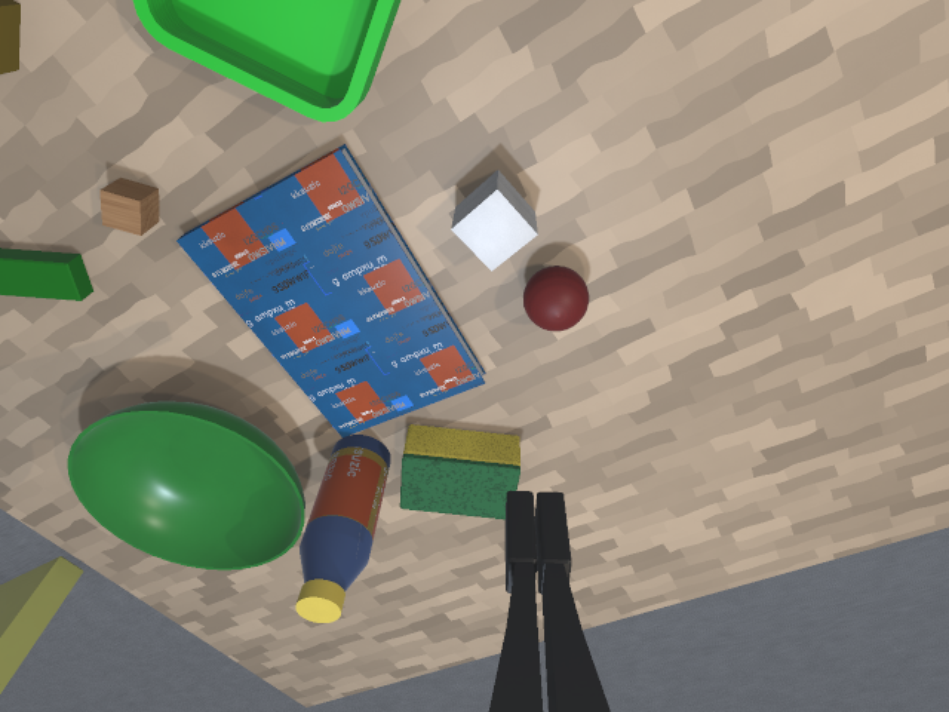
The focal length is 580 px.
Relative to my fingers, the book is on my left.
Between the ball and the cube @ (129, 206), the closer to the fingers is the ball.
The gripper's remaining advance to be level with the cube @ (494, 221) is 23.3 centimetres.
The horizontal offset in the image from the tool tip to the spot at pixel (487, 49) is 1.7 centimetres left.
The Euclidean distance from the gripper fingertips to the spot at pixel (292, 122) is 30.0 centimetres.
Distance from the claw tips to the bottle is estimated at 31.1 centimetres.
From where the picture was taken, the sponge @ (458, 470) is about 44.9 centimetres away.
